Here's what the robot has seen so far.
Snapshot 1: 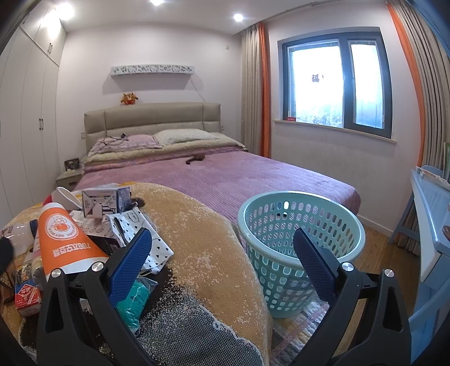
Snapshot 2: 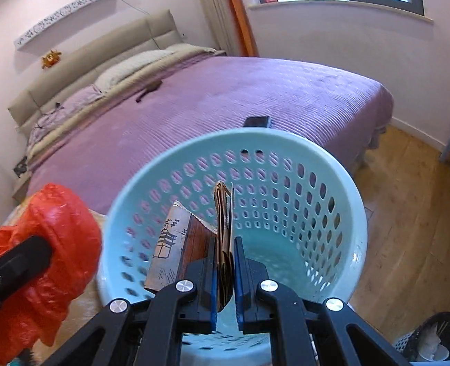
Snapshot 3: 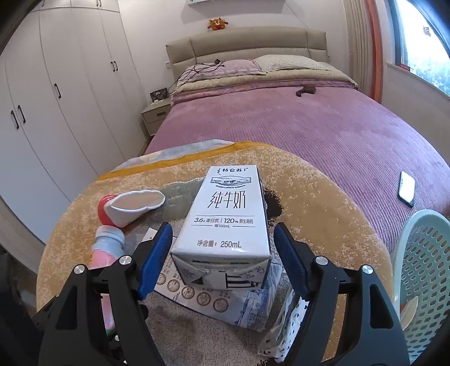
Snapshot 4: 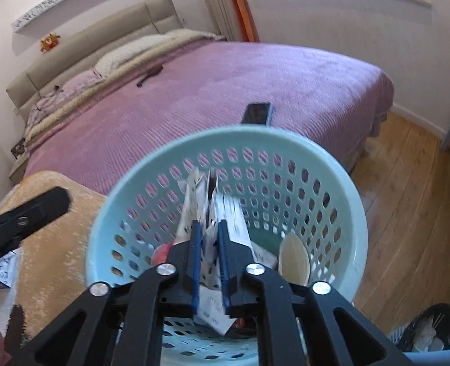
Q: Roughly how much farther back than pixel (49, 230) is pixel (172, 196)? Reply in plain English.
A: From the viewpoint, pixel (172, 196) is farther than pixel (49, 230) by approximately 0.3ft.
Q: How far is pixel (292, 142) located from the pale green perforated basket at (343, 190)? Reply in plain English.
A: Going straight from pixel (292, 142) to the pale green perforated basket at (343, 190) covers 0.3ft.
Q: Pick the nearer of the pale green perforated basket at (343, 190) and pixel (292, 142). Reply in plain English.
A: Of the two, the pale green perforated basket at (343, 190) and pixel (292, 142), the one nearest the camera is the pale green perforated basket at (343, 190).
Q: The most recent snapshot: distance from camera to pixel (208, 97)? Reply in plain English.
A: The distance between the lens and pixel (208, 97) is 2.4ft.
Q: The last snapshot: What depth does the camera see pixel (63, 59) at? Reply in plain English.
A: Pixel (63, 59) has a depth from the camera of 4.3ft.
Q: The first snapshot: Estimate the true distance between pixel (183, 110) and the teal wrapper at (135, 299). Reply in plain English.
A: Straight-line distance, pixel (183, 110) to the teal wrapper at (135, 299): 7.7ft.
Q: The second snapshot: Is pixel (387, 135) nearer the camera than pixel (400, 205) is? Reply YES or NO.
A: NO
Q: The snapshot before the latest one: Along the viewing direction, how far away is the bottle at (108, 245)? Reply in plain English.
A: The z-distance from the camera to the bottle at (108, 245) is 0.5ft.
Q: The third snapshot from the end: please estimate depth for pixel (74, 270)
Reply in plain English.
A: Along the camera's viewing axis, pixel (74, 270) is 0.3ft out.
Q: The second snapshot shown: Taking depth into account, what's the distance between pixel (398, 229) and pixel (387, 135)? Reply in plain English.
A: Pixel (387, 135) lies at a distance from pixel (398, 229) of about 2.5ft.
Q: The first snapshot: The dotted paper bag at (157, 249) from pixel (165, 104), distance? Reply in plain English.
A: A string stretched from the dotted paper bag at (157, 249) to pixel (165, 104) would measure 7.3ft.
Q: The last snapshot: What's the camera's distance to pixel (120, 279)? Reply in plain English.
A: From where the picture was taken, pixel (120, 279) is about 0.6ft away.
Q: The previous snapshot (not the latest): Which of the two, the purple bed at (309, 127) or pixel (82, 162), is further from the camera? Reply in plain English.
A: Of the two, the purple bed at (309, 127) and pixel (82, 162), the farther is pixel (82, 162).
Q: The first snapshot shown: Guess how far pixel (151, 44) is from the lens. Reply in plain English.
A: Seen from the camera, pixel (151, 44) lies at a depth of 5.4ft.
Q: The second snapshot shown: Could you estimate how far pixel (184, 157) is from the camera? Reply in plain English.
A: Seen from the camera, pixel (184, 157) lies at a depth of 0.8ft.
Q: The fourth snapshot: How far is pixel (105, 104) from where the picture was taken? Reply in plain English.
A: In camera coordinates, pixel (105, 104) has a depth of 3.7ft.
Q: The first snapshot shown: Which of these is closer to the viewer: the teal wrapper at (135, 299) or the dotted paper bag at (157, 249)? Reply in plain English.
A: Out of the teal wrapper at (135, 299) and the dotted paper bag at (157, 249), closest to the camera is the teal wrapper.
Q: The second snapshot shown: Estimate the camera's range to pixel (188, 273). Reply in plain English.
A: Pixel (188, 273) sits 0.3ft from the camera.
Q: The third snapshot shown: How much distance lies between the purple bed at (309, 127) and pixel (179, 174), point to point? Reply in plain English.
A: The Euclidean distance from the purple bed at (309, 127) to pixel (179, 174) measures 2.1ft.
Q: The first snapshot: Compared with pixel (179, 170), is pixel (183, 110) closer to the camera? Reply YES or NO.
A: NO
